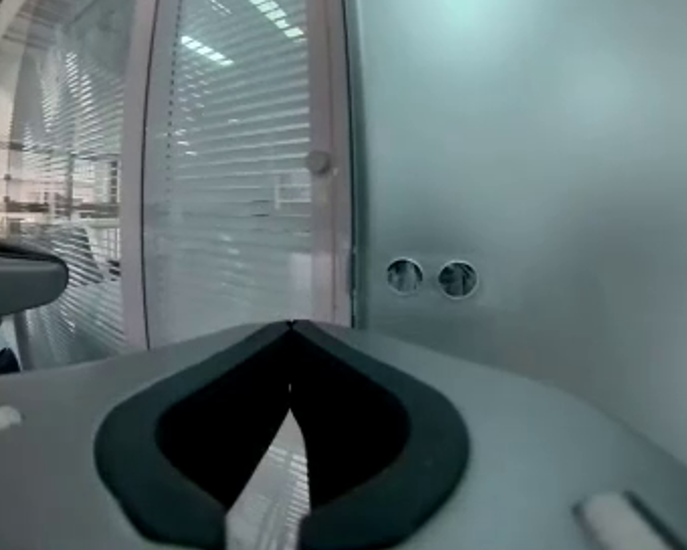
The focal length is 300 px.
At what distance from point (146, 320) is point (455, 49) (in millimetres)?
689

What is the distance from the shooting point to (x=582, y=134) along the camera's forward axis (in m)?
0.276

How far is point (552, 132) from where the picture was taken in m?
0.286

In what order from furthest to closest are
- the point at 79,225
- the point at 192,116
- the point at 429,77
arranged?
the point at 79,225
the point at 192,116
the point at 429,77

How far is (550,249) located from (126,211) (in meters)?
0.689

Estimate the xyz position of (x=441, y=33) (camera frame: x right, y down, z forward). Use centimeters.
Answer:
(13.2, -28.1, 29.0)

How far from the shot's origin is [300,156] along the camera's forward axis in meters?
0.376

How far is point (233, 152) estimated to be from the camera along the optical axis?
1.345ft

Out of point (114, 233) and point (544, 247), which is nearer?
point (544, 247)

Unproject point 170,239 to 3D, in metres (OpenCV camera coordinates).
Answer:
(-0.304, -0.049, 0.492)

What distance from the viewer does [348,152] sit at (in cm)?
35.6

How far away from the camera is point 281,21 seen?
0.330 meters

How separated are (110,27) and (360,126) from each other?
0.715 metres

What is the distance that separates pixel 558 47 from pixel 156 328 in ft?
2.530

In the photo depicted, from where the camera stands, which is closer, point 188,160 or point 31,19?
point 188,160

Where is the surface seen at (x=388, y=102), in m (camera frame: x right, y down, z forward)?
(0.062, -0.208, 0.336)

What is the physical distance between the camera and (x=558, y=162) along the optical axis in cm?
29.4

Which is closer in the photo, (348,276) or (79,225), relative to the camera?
(348,276)

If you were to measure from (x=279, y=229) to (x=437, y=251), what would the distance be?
0.681 feet

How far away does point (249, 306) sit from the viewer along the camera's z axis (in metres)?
0.460

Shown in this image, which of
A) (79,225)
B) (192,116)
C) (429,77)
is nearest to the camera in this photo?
(429,77)

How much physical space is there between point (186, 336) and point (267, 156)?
35.8cm

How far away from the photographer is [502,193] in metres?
0.324
